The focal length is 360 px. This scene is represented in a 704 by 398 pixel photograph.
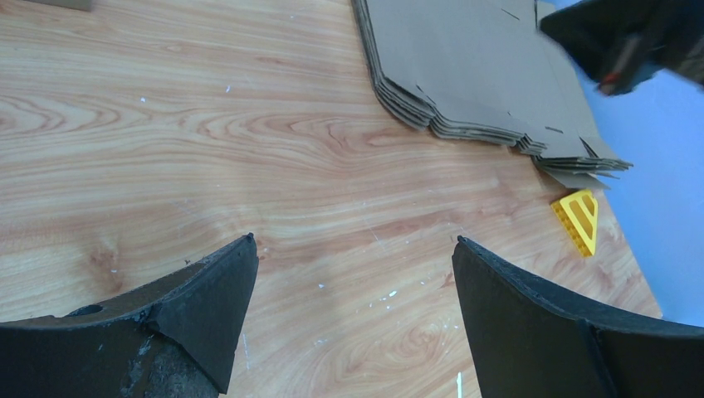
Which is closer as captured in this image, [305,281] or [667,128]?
[305,281]

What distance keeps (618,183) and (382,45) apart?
59.1cm

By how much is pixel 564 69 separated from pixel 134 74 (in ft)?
2.519

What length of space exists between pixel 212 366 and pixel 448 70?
18.20 inches

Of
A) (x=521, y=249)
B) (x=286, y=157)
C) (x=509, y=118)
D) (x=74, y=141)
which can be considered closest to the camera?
(x=74, y=141)

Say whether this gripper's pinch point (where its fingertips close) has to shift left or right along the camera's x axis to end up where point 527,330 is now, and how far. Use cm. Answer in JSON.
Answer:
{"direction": "right", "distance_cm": 4.2}

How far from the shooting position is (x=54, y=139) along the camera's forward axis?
209 millimetres

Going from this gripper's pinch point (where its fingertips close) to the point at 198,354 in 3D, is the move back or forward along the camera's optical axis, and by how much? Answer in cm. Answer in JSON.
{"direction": "back", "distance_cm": 5.7}

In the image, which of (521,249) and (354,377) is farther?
(521,249)

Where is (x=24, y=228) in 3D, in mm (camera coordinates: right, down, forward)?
(-177, 14, 188)

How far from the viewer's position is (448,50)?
0.492 m

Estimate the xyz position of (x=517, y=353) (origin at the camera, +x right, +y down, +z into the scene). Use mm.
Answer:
(40, 38, 90)

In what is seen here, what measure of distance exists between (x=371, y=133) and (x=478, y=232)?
169mm

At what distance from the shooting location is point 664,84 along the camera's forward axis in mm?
636

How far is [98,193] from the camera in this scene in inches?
8.35

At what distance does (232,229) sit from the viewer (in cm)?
25.1

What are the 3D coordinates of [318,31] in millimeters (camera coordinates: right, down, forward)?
(-42, -180, 375)

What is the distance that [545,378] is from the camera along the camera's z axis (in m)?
0.078

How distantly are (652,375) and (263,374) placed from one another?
0.730 ft

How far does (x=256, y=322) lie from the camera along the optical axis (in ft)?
0.780

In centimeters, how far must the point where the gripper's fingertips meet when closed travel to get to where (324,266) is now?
13.9

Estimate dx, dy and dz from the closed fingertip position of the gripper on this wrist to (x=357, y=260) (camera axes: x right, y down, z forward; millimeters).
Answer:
(1, 32, 152)

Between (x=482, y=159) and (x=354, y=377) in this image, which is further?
(x=482, y=159)

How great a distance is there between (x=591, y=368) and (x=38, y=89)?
0.295 m

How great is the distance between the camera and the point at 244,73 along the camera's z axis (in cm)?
30.3

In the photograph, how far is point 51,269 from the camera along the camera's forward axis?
0.617 feet

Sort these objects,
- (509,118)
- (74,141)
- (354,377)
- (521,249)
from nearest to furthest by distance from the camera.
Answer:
(74,141)
(354,377)
(521,249)
(509,118)
